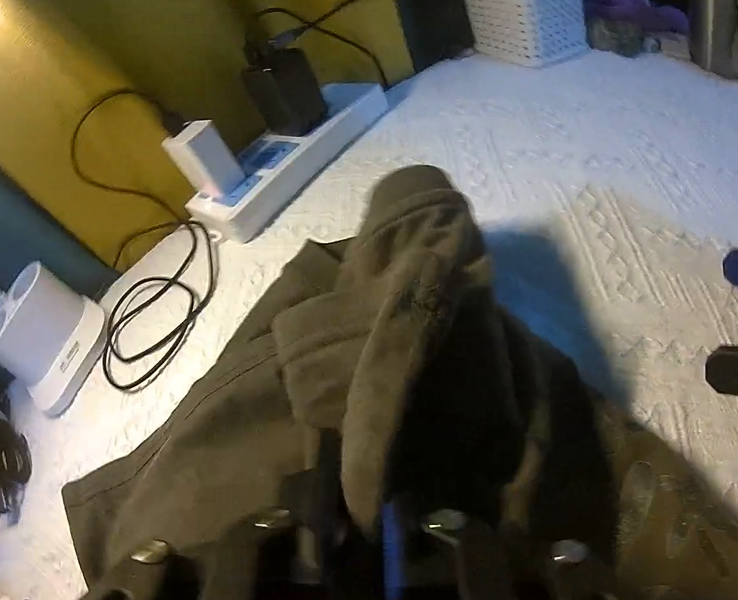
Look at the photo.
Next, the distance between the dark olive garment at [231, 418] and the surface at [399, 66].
14.1 in
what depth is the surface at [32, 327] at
9.5 in
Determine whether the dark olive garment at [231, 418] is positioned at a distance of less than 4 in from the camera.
no
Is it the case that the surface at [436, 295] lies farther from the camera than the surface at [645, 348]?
no
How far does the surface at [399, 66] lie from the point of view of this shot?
14.1 in
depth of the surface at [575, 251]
7.5 in
